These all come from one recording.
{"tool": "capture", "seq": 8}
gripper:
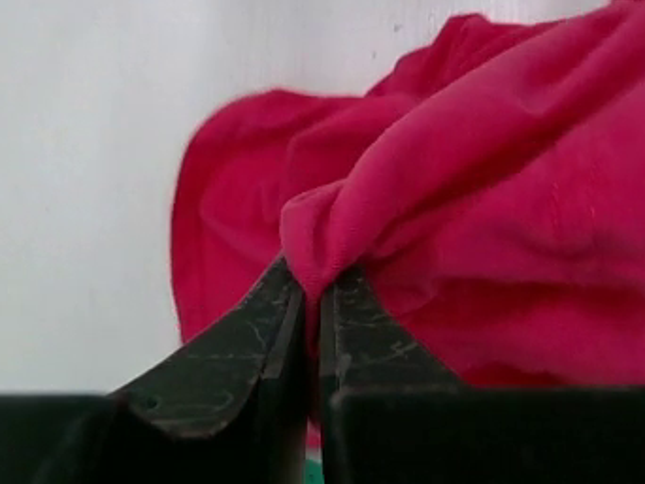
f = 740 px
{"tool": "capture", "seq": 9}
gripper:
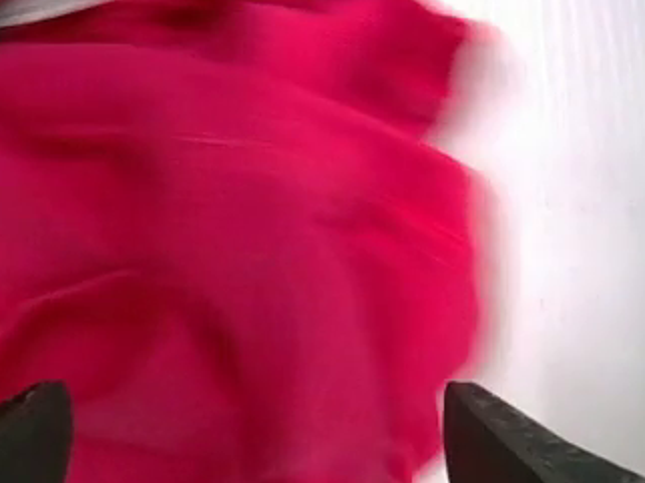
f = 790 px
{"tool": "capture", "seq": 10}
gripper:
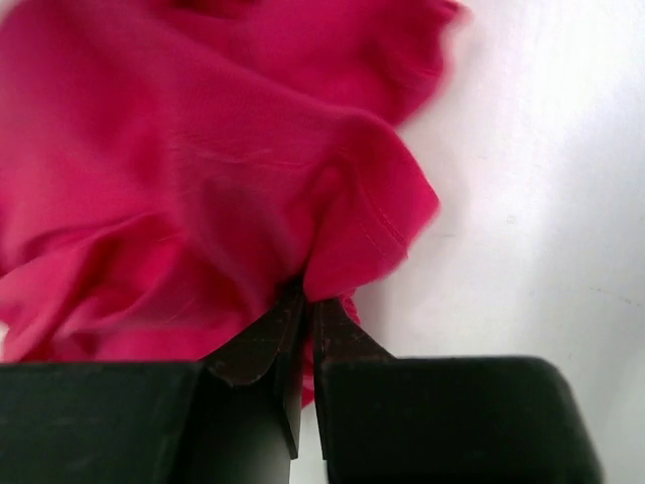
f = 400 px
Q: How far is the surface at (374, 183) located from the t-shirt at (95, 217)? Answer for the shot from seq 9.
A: 2.6 inches
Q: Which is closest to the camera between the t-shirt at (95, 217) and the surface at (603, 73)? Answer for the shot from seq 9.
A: the t-shirt at (95, 217)
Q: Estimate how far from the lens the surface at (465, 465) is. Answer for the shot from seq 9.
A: 5.1 inches
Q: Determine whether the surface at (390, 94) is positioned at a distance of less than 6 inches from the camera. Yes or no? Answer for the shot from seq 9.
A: no
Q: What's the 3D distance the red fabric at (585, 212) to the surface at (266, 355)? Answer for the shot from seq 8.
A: 3.4 inches
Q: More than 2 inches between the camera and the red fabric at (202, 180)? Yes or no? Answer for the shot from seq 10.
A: yes
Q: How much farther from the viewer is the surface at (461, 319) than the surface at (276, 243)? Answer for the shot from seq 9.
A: 1.4 inches
